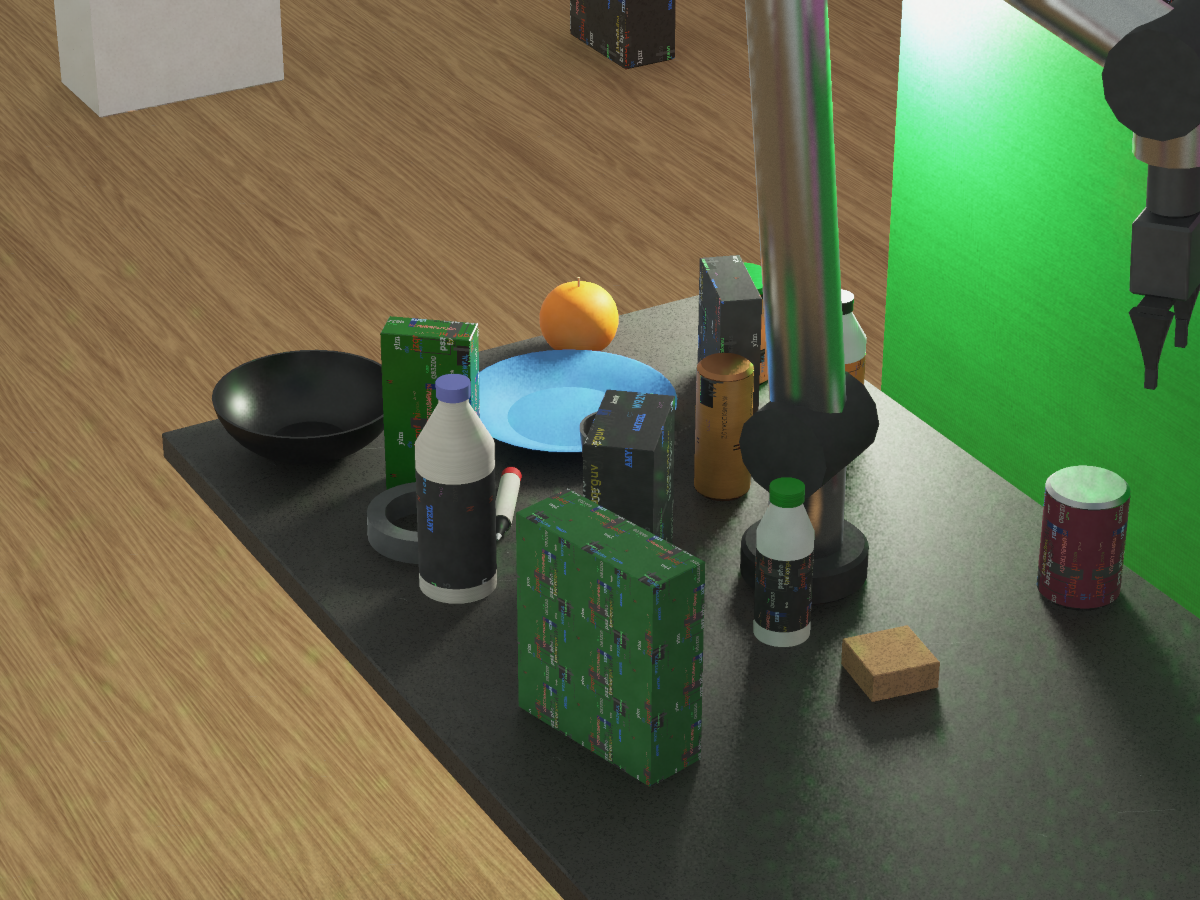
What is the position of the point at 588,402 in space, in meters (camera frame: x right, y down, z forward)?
(-0.011, -0.047, 2.881)

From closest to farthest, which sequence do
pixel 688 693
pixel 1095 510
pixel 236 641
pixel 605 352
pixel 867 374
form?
pixel 688 693 → pixel 1095 510 → pixel 605 352 → pixel 236 641 → pixel 867 374

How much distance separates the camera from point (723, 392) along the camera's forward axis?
2.66 m

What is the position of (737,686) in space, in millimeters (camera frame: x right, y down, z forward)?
(116, 200, 2447)

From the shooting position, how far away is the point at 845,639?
2462 millimetres

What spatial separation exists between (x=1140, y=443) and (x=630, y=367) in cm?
51.9

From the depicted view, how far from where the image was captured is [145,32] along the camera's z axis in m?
5.50

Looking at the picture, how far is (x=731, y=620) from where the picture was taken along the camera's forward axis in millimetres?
2538

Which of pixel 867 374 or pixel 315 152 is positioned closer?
pixel 867 374

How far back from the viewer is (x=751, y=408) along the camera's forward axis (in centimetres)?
268.5

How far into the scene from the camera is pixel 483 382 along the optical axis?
2.88 meters

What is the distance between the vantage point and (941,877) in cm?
221.9

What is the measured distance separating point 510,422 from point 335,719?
3.399ft

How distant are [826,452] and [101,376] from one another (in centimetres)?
235.3

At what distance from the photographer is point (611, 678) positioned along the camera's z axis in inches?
90.87

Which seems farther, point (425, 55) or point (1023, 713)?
point (425, 55)

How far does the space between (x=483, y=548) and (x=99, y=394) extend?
2133 millimetres

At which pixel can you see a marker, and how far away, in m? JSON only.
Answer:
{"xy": [506, 500], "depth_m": 2.682}

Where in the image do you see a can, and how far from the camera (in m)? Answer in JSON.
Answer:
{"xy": [722, 425], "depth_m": 2.675}
